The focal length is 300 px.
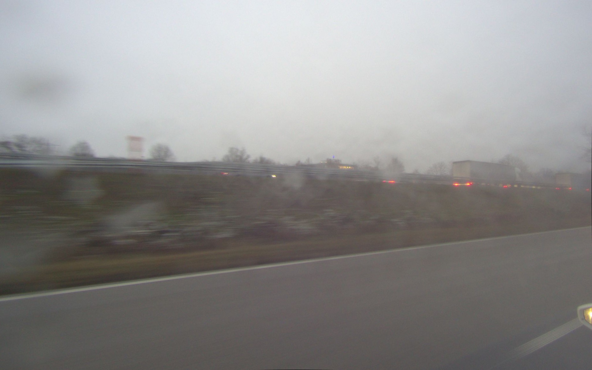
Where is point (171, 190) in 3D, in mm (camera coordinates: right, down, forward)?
(-6450, 134, 15466)

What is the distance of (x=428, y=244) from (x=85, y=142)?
1779 centimetres

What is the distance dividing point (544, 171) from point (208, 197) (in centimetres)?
7671

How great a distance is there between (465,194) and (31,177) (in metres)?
32.3

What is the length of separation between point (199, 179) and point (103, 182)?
4.47m

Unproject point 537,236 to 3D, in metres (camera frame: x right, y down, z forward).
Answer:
(7.83, 1.55, 9.92)

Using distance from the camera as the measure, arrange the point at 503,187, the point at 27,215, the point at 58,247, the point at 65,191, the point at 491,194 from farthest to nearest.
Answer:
the point at 503,187 > the point at 491,194 > the point at 65,191 > the point at 27,215 > the point at 58,247

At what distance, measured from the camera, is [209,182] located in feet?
56.0

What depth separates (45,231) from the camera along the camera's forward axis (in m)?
11.6

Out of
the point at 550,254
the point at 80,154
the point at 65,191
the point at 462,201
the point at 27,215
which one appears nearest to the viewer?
the point at 550,254

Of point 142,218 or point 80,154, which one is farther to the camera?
point 80,154

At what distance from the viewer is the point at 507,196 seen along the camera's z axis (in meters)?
32.8

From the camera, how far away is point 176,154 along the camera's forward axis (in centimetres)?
1731

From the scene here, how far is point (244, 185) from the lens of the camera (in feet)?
58.9

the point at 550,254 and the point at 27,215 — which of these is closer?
the point at 550,254

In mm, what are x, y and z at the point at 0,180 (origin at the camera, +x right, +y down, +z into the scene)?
(-12529, -257, 12777)

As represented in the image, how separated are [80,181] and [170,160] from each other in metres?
4.36

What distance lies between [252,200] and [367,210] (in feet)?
26.7

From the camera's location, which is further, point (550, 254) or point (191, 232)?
point (191, 232)

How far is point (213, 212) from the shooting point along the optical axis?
15.3 m

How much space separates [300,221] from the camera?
17.2 meters

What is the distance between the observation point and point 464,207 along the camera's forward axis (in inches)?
1056

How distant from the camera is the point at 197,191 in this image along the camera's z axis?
16044 mm
